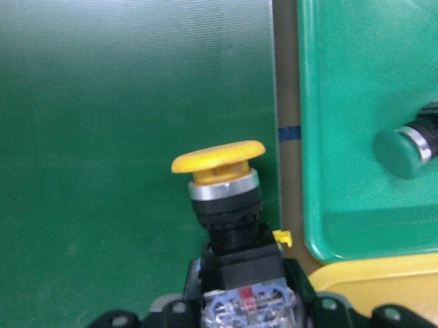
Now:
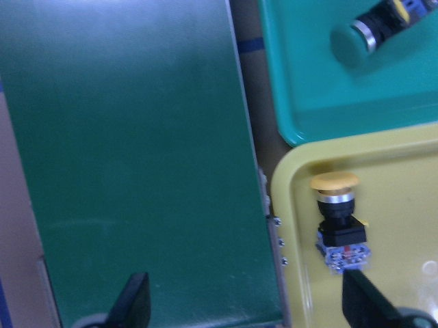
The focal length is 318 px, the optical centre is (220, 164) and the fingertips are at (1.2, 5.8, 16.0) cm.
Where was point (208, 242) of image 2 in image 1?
out of view
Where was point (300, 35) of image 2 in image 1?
[339, 129]
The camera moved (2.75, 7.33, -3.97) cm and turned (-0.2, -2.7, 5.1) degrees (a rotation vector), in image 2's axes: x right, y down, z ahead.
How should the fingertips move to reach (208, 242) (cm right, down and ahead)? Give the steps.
In image 1: out of view, so can't triangulate
Depth by eye ≈ 21.3 cm
Right of the camera = (x − centre x) × depth / focal length = (208 − 220) × 21.3 / 318 = -0.8 cm
Down from the camera = (y − centre y) × depth / focal length = (242 − 164) × 21.3 / 318 = 5.2 cm
Offset = (right, down, depth) − fingertips = (-0.8, 5.2, 21.3) − (1.2, 5.8, 16.0) = (-2.0, -0.6, 5.3) cm
Is that point where the fingertips would close? no
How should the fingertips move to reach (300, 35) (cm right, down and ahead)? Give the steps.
In image 1: (339, 129)
Lens distortion: small
Without the rotation = (339, 129) rotated by (0.2, 2.7, -5.1) degrees = (353, 116)
Parallax in y = 116 − 35 = 81 px
Pixels from centre = 116 − 164 = -48 px
Depth = (focal length × move down − pixels from centre × move ahead) / parallax = (318 × 7.33 − (-48) × (-3.97)) / 81 = (2330.94 − 190.56) / 81 = 2140.38 / 81 = 26.4 cm
Right of the camera = (x − centre x) × depth / focal length = (300 − 220) × 26.4 / 318 = 6.6 cm
Down from the camera = (y − centre y) × depth / focal length = (35 − 164) × 26.4 / 318 = -10.7 cm
Offset = (right, down, depth) − fingertips = (6.6, -10.7, 26.4) − (1.2, 5.8, 16.0) = (5.4, -16.5, 10.4) cm
Is that point where the fingertips would close? no
